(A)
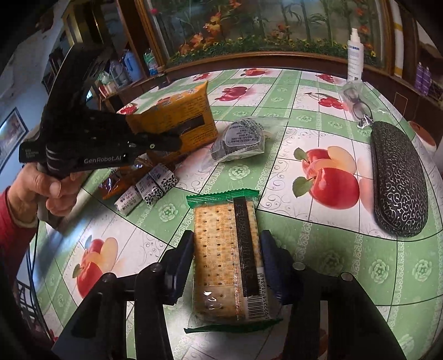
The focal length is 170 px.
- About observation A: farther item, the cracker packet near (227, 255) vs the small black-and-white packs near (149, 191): the small black-and-white packs
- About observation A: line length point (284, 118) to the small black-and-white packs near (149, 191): 20.8 cm
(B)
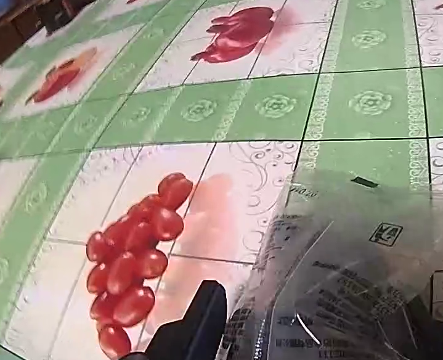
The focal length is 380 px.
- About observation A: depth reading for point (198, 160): 20.2 cm
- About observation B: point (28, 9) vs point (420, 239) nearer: point (420, 239)
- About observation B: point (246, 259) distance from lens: 14.9 cm
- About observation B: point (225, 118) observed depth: 21.4 cm
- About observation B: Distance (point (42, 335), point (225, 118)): 15.2 cm
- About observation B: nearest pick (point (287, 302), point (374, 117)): point (287, 302)
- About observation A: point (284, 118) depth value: 22.7 cm
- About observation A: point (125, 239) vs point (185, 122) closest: point (125, 239)
